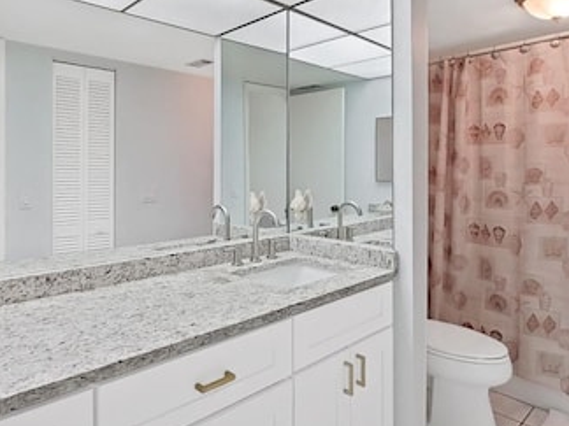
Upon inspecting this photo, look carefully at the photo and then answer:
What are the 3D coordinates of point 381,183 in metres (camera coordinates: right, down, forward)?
(0.41, -0.14, 2.08)

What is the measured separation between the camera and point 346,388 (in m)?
1.71

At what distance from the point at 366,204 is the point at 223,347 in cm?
116

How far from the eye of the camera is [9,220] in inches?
54.6

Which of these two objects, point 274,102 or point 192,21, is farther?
point 274,102

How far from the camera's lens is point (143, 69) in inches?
66.4

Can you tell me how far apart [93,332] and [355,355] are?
3.11 feet

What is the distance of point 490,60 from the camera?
2.78 meters

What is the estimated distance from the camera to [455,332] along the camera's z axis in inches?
101

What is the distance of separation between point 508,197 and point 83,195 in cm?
233

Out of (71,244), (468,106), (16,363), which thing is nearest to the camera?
(16,363)

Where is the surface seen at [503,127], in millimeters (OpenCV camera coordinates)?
(1228, -512, 2774)

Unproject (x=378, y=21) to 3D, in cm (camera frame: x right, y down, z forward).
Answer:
(40, -84, 200)

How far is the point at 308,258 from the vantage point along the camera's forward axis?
7.15 ft

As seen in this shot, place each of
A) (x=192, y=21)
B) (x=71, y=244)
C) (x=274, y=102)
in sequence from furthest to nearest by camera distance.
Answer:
(x=274, y=102), (x=192, y=21), (x=71, y=244)

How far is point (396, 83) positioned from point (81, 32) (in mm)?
1252

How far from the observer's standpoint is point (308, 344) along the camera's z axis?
5.04ft

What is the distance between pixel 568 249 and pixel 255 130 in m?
1.72

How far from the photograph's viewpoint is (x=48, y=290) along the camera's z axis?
145cm

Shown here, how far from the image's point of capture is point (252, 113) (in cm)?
219

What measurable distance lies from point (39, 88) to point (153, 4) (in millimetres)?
632

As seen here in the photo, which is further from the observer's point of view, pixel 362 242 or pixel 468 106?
pixel 468 106

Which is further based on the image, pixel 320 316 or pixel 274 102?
pixel 274 102
